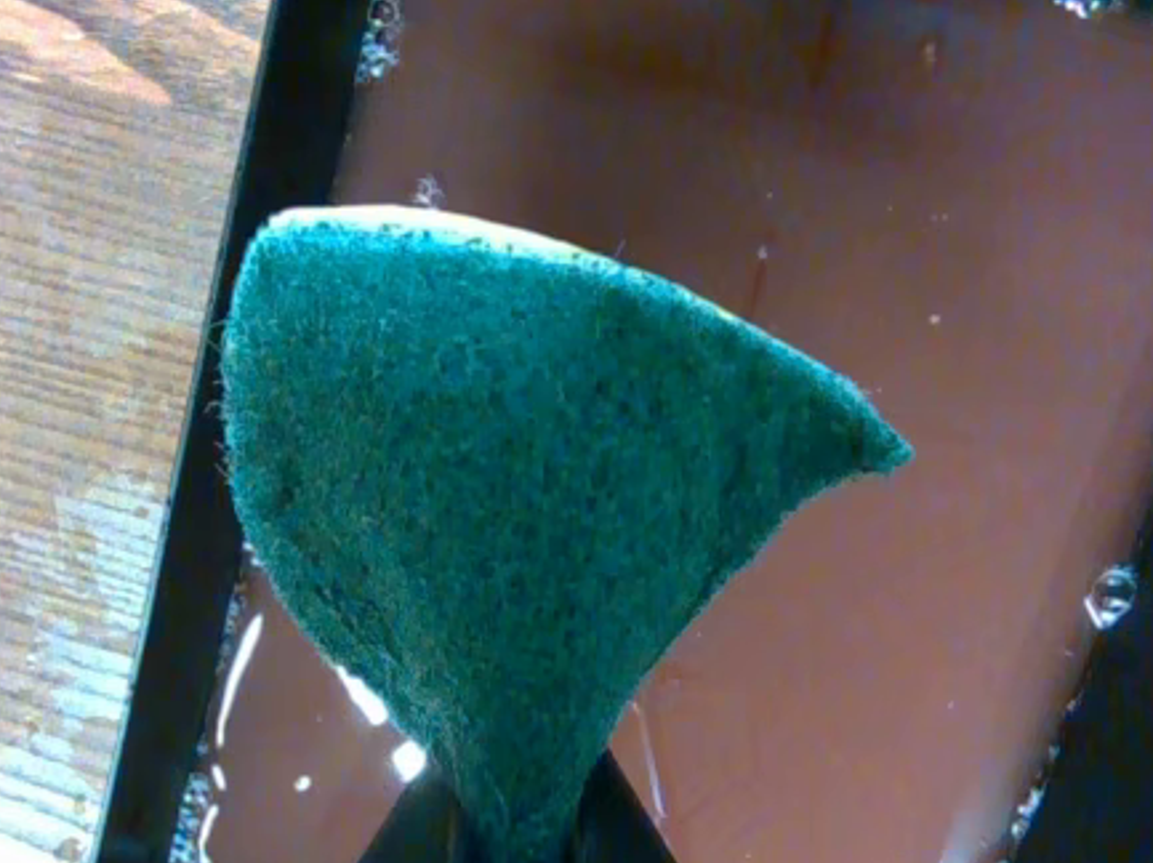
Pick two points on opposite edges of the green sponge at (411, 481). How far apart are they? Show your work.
Real size ≈ 4.9 cm
Opposite edges: (228, 350), (657, 657)
Size in pixels = √((657 − 228)² + (657 − 350)²) = 528 px
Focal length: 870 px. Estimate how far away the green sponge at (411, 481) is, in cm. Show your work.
Distance from the camera = focal length × real size / size in pixels = 870 × 4.9 / 528 = 8.1 cm
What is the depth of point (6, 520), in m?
0.20
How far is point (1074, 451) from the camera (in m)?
0.17
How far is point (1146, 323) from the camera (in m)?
0.17
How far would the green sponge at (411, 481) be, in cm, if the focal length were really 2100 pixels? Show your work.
Distance from the camera = focal length × real size / size in pixels = 2100 × 4.9 / 528 = 19.5 cm
